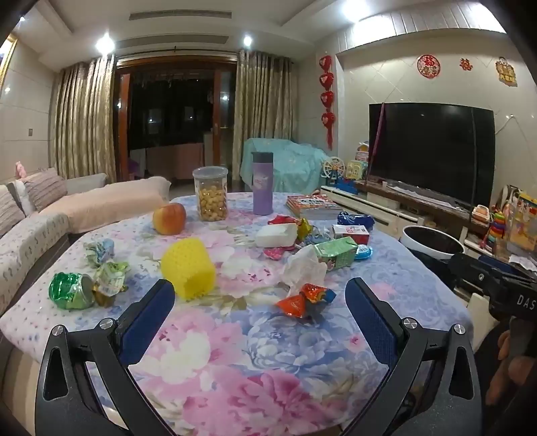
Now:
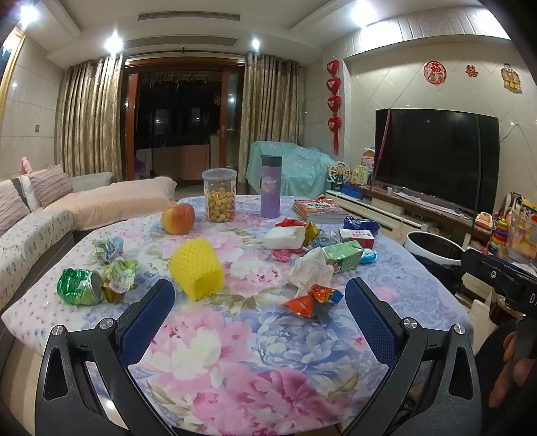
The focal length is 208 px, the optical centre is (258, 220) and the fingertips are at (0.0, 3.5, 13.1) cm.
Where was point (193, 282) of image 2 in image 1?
[184, 283]
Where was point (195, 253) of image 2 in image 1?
[186, 253]
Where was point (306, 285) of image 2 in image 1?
[298, 284]
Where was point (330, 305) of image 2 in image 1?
[324, 304]
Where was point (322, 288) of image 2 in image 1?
[314, 288]
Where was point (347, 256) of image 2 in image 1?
[341, 252]
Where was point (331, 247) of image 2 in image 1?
[324, 243]
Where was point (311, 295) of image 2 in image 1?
[302, 295]
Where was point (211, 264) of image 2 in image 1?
[202, 264]
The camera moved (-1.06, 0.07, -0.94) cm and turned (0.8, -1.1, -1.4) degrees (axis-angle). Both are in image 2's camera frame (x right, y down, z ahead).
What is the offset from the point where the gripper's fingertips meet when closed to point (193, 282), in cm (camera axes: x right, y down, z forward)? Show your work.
Match in image 1: (184, 283)
Lens distortion: small
Without the rotation = (184, 283) rotated by (-0.8, 1.1, 1.4) degrees = (187, 284)
Disparity in x = 187 - 193 = -6 px, too small to triangulate
Depth ~ 26.0 cm
Right of the camera ~ -8.7 cm
Down from the camera ~ 8.3 cm
From the fingertips = (right, down, depth) - fingertips = (-8.7, 8.3, 26.0) - (0.0, 3.5, 13.1) = (-8.7, 4.8, 12.9) cm
If I closed now, would that point be between the fingertips? no
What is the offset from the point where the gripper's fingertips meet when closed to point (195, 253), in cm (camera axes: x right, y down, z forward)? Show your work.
Match in image 1: (186, 253)
Lens distortion: small
Without the rotation = (186, 253) rotated by (-0.8, 1.1, 1.4) degrees = (189, 254)
Disparity in x = 189 - 195 = -6 px, too small to triangulate
Depth ~ 29.0 cm
Right of the camera ~ -9.1 cm
Down from the camera ~ 4.7 cm
From the fingertips = (right, down, depth) - fingertips = (-9.1, 4.7, 29.0) - (0.0, 3.5, 13.1) = (-9.1, 1.2, 15.9) cm
If I closed now, would that point be between the fingertips? no
